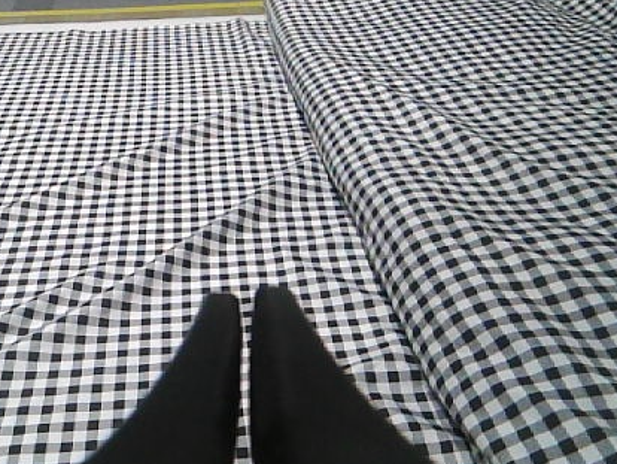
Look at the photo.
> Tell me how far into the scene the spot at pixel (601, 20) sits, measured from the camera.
1.343 meters
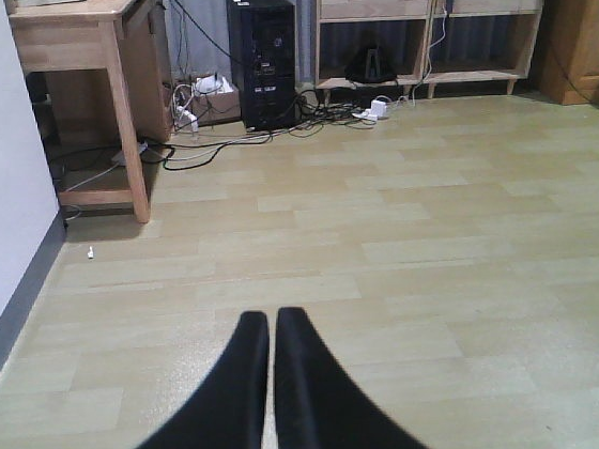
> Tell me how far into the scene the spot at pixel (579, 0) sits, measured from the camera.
2.672 meters
